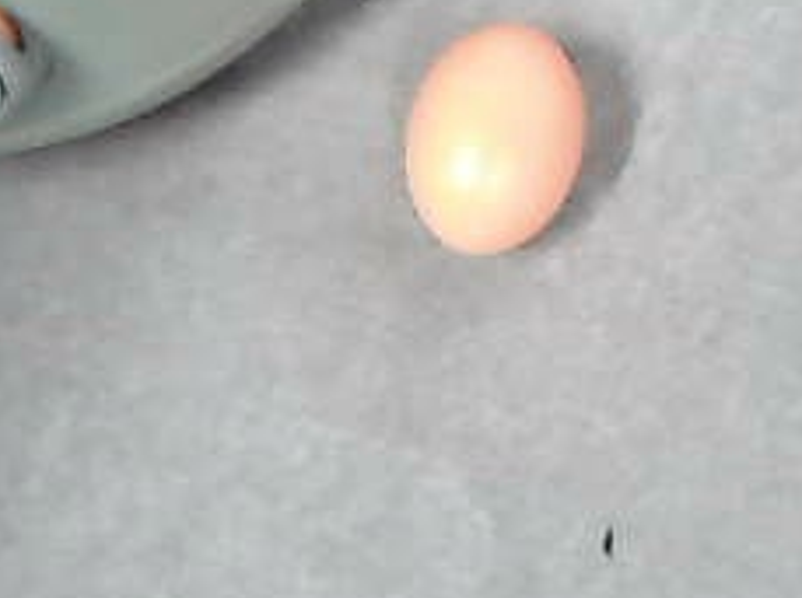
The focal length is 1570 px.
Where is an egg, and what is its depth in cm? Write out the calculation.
Position in the image: (495, 127)
Opposite edges: (497, 26), (497, 250)
Size in pixels = 250 - 26 = 224 px
True size ≈ 5.5 cm
Distance = focal length * true size / size in pixels = 1570 * 5.5 / 224 = 38.5 cm
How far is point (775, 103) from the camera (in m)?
0.397
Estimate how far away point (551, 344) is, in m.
0.384
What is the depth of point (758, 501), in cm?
35.8
